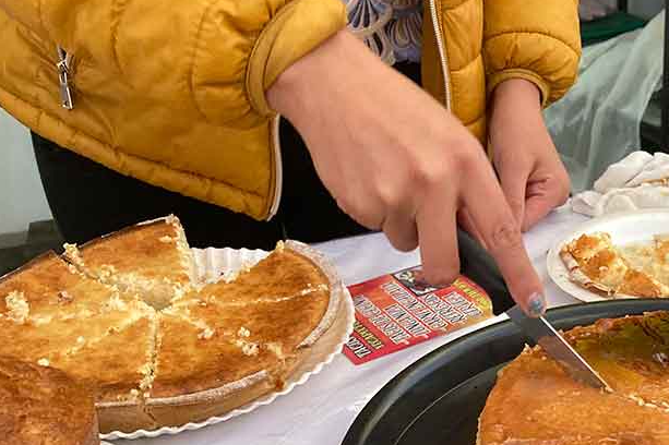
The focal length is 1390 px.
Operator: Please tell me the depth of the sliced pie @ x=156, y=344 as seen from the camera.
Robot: 92.7 centimeters
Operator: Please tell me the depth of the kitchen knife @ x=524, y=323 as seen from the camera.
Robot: 84.3 centimeters
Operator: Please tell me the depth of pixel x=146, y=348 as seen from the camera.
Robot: 91.8 centimeters
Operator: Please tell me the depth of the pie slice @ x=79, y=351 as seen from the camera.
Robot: 91.4 centimeters
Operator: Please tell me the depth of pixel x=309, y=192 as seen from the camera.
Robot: 113.9 centimeters
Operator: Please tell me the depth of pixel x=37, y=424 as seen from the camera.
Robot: 75.4 centimeters
